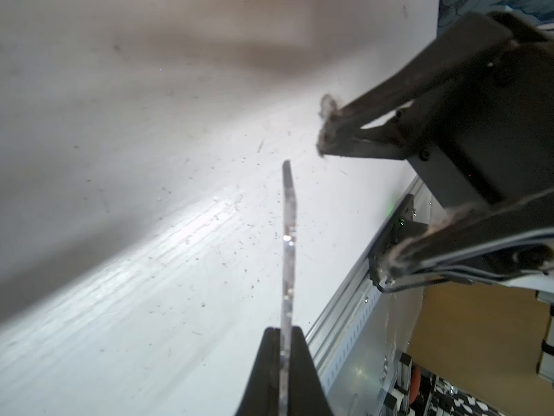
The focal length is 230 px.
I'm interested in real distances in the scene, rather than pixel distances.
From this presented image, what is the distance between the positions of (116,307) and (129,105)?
9.2 centimetres

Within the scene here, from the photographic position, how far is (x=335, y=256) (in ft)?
0.93

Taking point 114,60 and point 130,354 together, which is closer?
point 114,60

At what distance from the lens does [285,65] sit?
0.17 m

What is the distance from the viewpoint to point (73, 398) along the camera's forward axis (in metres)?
0.11

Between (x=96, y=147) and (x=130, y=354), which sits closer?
(x=96, y=147)

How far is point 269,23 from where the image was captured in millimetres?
156

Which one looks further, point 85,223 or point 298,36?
point 298,36

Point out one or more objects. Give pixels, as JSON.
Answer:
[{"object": "clear plastic ruler", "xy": [288, 251]}]

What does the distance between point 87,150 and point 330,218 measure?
215mm

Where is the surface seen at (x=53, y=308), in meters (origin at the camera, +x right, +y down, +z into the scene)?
(-0.095, 0.040, 0.103)

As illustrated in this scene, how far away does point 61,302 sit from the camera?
4.11 inches

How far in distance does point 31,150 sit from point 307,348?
121mm

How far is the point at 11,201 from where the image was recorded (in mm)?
88

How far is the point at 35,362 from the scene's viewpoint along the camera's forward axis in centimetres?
10.2

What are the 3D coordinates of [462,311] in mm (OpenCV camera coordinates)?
(655, 340, 805)

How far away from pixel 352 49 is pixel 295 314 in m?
0.26

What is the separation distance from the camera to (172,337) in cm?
14.5
